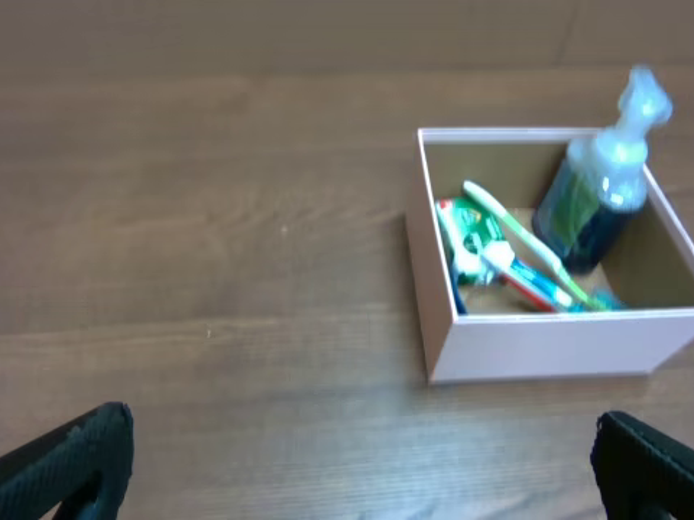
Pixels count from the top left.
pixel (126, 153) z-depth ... 0.53m
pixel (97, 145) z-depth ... 0.54m
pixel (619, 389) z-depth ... 0.37m
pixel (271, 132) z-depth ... 0.56m
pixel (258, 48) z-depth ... 0.60m
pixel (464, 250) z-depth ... 0.41m
